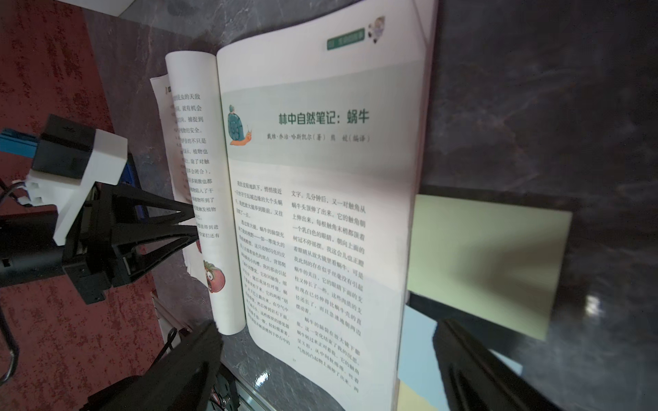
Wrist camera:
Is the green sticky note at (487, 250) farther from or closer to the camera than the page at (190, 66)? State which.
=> Closer
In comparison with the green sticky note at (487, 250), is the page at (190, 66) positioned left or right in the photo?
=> Left
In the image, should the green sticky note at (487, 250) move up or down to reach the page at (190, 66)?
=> Up
